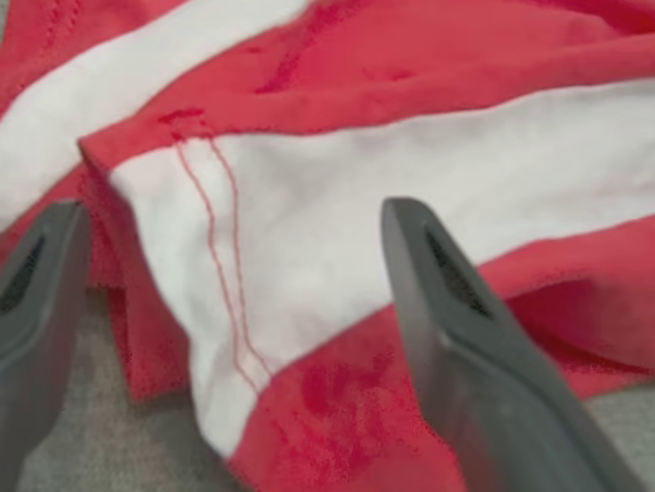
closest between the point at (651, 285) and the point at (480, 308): point at (480, 308)
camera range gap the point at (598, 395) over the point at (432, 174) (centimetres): 2.4
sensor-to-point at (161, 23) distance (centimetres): 13.9
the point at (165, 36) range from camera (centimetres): 13.6
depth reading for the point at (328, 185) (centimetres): 12.9
